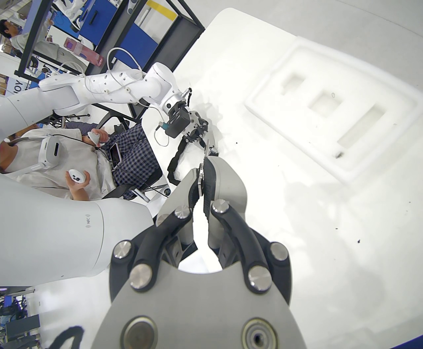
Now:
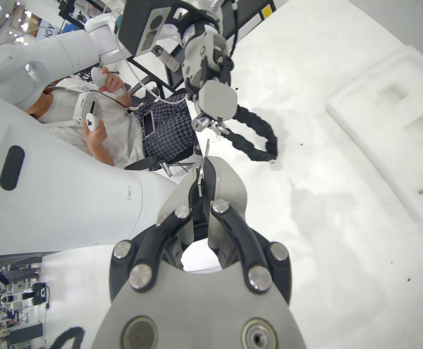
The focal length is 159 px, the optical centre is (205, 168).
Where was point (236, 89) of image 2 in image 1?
hidden
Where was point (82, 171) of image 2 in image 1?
[38, 208]
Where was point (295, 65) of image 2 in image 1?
[220, 79]
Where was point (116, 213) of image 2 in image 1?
[77, 242]
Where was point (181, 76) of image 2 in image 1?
[142, 106]
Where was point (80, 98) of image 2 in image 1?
[43, 143]
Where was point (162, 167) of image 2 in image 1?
[136, 194]
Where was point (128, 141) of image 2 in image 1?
[98, 175]
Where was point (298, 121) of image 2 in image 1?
[231, 124]
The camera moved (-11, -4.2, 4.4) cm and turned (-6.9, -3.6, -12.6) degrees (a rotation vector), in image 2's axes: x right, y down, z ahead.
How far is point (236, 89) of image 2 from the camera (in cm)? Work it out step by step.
Match in image 1: hidden, so can't triangulate
Depth by eye ~ 54.9 cm
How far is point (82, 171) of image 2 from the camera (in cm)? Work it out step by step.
Match in image 1: (38, 208)
Lens distortion: too large to triangulate
Depth by eye ~ 32.7 cm
